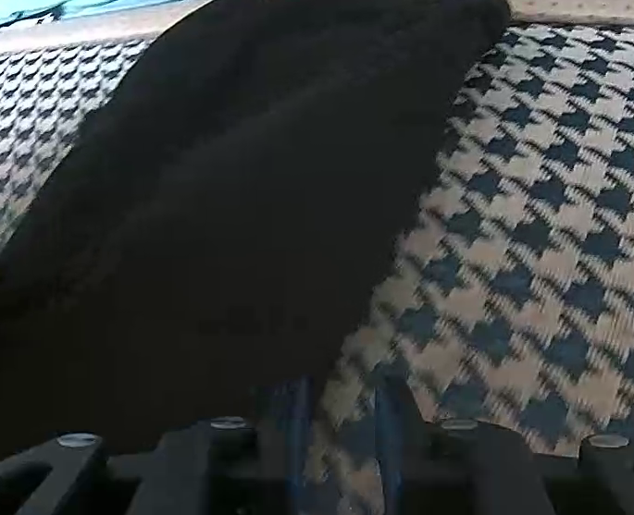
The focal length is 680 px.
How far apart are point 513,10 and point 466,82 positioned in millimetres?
68

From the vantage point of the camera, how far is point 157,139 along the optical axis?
0.30m

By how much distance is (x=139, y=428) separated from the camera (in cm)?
19.2

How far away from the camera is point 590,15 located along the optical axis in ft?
1.03

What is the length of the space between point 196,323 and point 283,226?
0.156 ft

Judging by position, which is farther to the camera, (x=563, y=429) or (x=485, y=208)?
(x=485, y=208)

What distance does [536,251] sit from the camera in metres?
0.22

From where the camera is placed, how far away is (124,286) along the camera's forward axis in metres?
0.25

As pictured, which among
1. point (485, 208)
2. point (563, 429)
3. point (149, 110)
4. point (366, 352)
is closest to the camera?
point (563, 429)

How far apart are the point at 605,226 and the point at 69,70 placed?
1.282 feet

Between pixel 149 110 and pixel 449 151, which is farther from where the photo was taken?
pixel 149 110

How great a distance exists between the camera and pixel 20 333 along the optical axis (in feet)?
0.82

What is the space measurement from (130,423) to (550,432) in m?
0.12

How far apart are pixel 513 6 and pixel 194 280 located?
22.3cm

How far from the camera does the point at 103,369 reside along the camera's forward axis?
221 mm

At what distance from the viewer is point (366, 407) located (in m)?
0.20

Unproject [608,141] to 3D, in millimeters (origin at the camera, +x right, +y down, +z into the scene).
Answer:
(114, -45, 250)

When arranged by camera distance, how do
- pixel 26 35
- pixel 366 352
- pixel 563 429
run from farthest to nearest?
pixel 26 35, pixel 366 352, pixel 563 429

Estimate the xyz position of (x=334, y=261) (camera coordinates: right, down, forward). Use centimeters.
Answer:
(0.6, 0.1, 23.9)

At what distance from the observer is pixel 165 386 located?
0.21m

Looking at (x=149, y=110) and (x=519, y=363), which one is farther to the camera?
(x=149, y=110)

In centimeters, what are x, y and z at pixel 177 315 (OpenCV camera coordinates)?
(-4.9, 2.1, 23.9)

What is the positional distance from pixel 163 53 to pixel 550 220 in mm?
204
